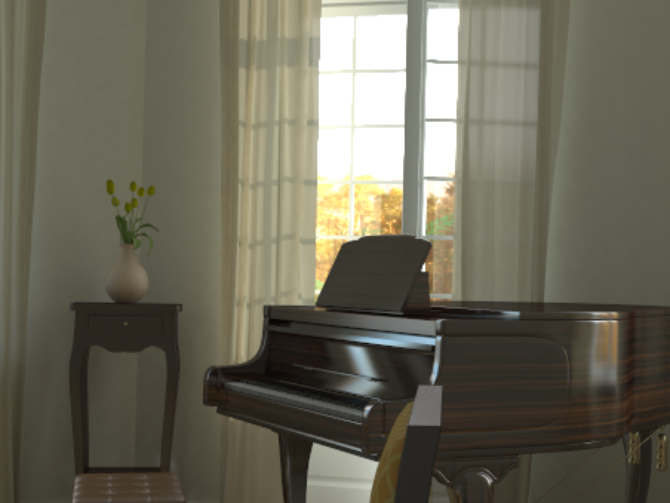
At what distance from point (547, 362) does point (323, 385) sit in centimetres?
96

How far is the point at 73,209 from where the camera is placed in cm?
681

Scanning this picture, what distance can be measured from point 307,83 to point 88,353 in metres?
1.74

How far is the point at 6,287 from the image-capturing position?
21.3ft

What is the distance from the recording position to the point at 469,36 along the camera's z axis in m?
6.12

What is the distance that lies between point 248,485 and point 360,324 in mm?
2198

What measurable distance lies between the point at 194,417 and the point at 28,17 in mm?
2166

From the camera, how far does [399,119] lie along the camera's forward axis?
6.81 meters

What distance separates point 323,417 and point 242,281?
228 centimetres

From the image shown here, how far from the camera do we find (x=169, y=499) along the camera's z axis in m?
4.27

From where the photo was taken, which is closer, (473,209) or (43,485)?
(473,209)

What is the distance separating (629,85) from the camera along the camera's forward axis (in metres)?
6.09

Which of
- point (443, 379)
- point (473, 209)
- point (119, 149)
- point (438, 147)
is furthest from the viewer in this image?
point (119, 149)

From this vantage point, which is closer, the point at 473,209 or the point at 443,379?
the point at 443,379

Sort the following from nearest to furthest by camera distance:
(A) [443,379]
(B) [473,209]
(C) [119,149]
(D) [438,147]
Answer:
(A) [443,379] → (B) [473,209] → (D) [438,147] → (C) [119,149]

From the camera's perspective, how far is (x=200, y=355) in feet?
22.4

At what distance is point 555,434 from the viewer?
13.9 ft

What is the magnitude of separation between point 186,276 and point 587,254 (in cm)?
209

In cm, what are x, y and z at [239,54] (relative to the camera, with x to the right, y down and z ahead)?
(-47, -98, 660)

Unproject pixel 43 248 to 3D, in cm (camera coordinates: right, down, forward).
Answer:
(-146, -1, 675)

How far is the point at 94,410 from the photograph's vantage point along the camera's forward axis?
6855mm

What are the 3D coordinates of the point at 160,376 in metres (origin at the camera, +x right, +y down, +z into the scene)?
(-0.90, 0.65, 6.90)
